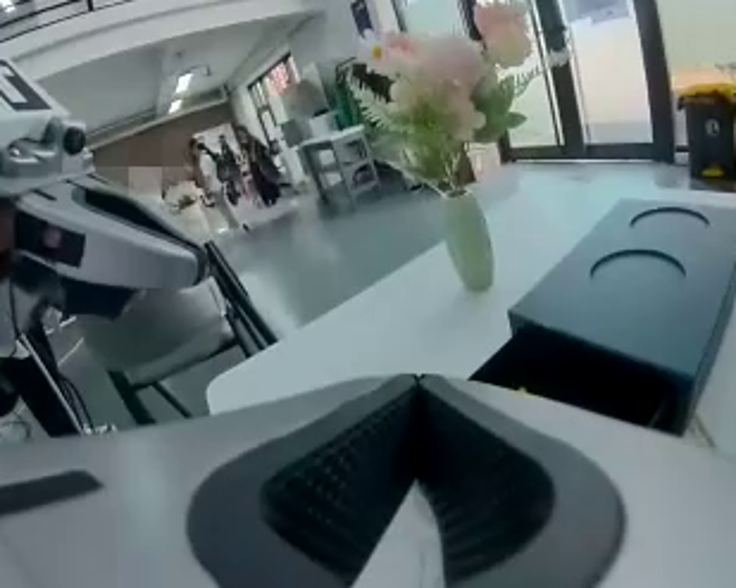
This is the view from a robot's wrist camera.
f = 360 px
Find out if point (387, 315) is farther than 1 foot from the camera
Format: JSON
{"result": true}
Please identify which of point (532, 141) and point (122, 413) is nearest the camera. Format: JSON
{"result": "point (122, 413)"}
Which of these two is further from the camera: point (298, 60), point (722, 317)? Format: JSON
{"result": "point (298, 60)"}
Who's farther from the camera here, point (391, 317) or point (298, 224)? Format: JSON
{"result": "point (298, 224)"}
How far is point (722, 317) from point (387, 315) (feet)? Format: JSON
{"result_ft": 1.2}
